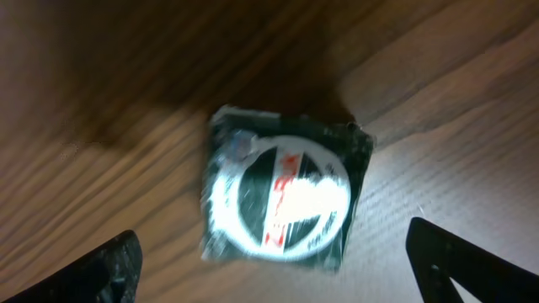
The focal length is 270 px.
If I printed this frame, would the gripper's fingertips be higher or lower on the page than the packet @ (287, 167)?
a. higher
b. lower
b. lower

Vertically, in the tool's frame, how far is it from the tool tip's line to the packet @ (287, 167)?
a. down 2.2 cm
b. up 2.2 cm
b. up 2.2 cm

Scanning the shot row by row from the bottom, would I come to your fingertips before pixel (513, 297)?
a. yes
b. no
b. no

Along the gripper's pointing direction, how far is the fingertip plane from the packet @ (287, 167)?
2.0 cm

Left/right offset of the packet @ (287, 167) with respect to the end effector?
Right 0.8 cm

